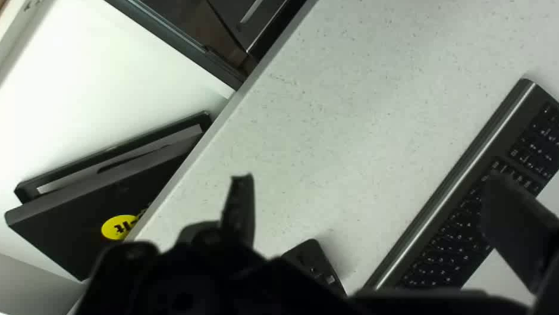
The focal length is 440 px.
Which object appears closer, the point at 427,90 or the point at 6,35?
the point at 6,35

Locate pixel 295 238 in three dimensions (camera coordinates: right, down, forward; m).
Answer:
(0.020, 0.098, 0.536)

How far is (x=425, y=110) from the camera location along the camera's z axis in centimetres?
50.4

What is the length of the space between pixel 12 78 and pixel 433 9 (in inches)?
18.42

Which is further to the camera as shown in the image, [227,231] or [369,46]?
[369,46]

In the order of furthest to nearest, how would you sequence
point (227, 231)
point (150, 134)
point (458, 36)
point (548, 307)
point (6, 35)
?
1. point (150, 134)
2. point (458, 36)
3. point (6, 35)
4. point (227, 231)
5. point (548, 307)

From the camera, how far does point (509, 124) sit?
1.741 ft

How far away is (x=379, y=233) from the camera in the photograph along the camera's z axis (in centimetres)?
57.0

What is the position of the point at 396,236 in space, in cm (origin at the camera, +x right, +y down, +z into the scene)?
(15.5, 10.4, 58.1)

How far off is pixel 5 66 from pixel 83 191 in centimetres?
15.9

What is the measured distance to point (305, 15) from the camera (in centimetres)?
41.8

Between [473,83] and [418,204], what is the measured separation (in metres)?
0.167

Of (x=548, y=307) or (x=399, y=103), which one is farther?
(x=399, y=103)

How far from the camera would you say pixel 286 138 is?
1.543 feet

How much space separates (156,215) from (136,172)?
3.36 inches

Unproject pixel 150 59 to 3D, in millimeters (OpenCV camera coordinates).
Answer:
(-156, -118, 526)

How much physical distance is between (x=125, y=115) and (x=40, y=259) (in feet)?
0.793

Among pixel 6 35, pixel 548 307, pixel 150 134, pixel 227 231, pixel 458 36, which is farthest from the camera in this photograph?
pixel 150 134

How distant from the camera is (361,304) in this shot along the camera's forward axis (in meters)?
0.093

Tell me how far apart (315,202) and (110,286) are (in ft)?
1.408

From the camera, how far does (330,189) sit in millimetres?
516

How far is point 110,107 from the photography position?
542mm

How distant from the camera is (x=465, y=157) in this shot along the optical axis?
0.547 metres
